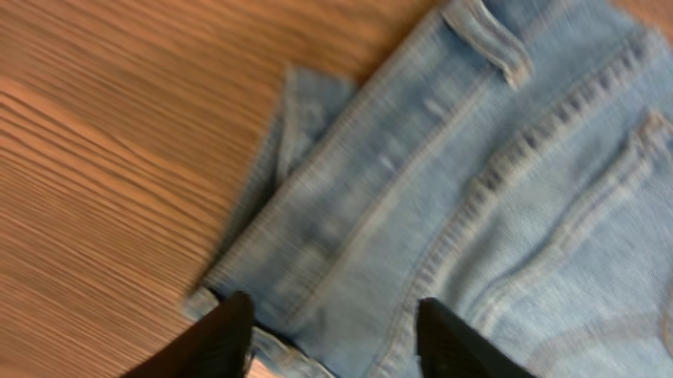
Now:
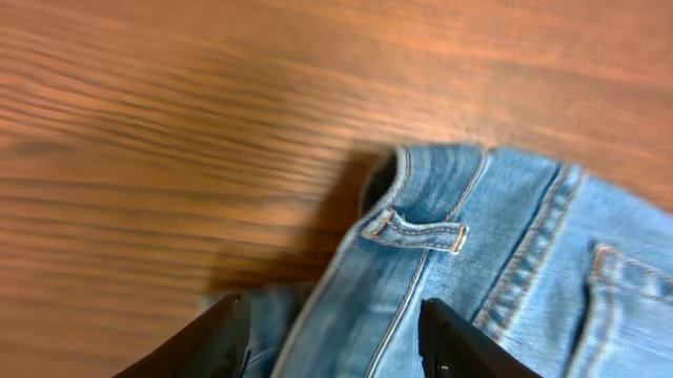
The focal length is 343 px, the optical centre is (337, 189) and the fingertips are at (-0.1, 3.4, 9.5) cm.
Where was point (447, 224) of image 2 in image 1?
[519, 44]
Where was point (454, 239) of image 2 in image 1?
[519, 66]
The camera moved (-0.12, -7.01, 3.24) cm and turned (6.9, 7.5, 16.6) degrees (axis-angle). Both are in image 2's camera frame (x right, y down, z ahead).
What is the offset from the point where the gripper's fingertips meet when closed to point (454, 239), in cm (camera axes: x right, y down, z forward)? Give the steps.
Match in image 1: (519, 66)
Lens distortion: small
With the camera's turn undone = (519, 66) rotated by (-6.9, -7.5, -16.6) degrees = (427, 79)
Shift in y = 79 - 239 = -160 px
Pixels from centre = 79 - 189 = -110 px
Depth = (focal length × move down - pixels from centre × move ahead) / shift = (343 × (-7.01) - (-110) × 3.24) / (-160) = (-2404.43 - (-356.4)) / (-160) = -2048.03 / (-160) = 12.8 cm
Right of the camera = (x - centre x) × depth / focal length = (454 - 337) × 12.8 / 343 = 4.4 cm
Down from the camera = (y - centre y) × depth / focal length = (239 - 189) × 12.8 / 343 = 1.9 cm
Offset = (right, down, depth) - fingertips = (4.4, 1.9, 12.8) - (-0.1, 3.4, 9.5) = (4.5, -1.5, 3.3) cm
Between the fingers? no
